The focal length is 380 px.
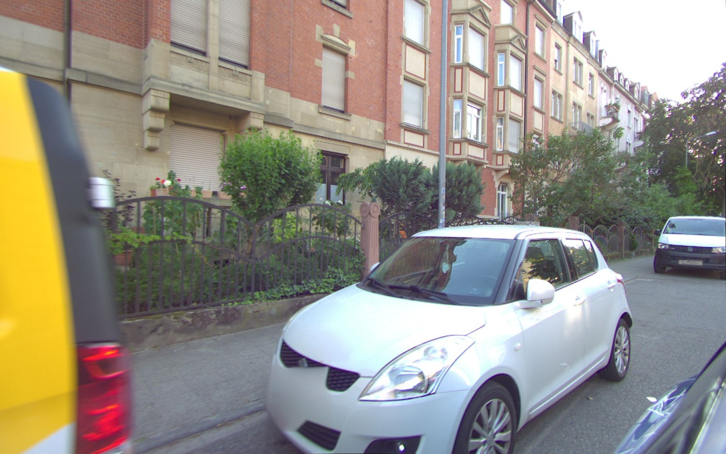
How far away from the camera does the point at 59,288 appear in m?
3.84

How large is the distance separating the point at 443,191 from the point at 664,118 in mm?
35428

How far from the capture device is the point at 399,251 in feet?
11.7

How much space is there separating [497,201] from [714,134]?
74.4ft

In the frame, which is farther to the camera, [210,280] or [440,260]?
[210,280]

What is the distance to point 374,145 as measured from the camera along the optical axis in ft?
48.5

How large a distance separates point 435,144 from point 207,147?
10.5 metres

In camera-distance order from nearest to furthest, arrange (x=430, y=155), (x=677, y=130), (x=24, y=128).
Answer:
(x=24, y=128)
(x=430, y=155)
(x=677, y=130)

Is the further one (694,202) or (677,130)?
(677,130)

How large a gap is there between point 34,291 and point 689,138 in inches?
1690

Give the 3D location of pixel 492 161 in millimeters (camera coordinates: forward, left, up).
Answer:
(21033, -7536, 3289)

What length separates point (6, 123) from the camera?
7.91 metres

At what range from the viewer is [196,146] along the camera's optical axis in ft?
33.7

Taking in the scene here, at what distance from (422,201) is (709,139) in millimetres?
36796

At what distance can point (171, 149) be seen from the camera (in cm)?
986

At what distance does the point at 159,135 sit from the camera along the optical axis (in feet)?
30.2

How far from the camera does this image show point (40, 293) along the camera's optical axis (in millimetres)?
3712

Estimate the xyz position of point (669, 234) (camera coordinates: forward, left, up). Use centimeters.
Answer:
(1272, -1053, -39)

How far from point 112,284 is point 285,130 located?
9.07ft

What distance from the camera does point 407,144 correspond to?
15827 mm

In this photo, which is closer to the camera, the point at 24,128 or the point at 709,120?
the point at 24,128

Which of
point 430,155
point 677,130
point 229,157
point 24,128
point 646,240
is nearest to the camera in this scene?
point 229,157

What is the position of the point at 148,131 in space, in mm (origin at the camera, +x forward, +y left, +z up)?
(8971, 5024, 2105)
